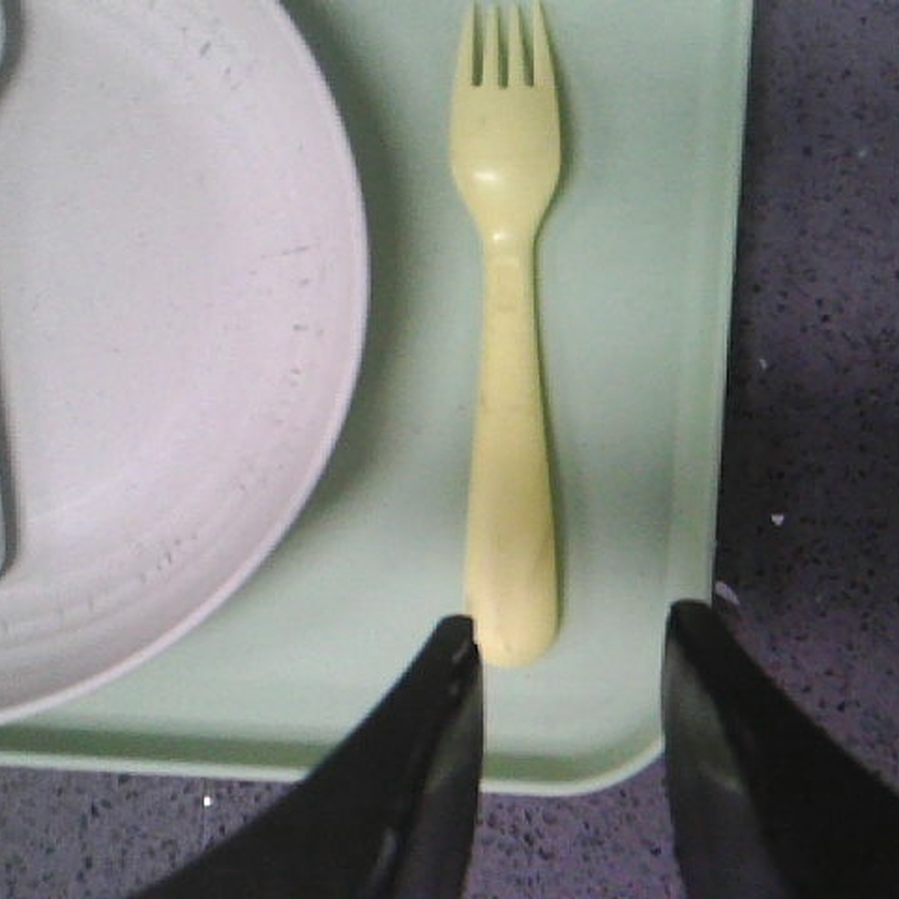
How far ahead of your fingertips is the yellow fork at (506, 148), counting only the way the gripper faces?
12.8 cm

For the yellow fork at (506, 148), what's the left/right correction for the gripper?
Left by 1.9 cm

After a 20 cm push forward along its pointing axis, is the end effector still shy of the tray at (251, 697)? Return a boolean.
False

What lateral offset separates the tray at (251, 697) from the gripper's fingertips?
Left by 7.9 cm

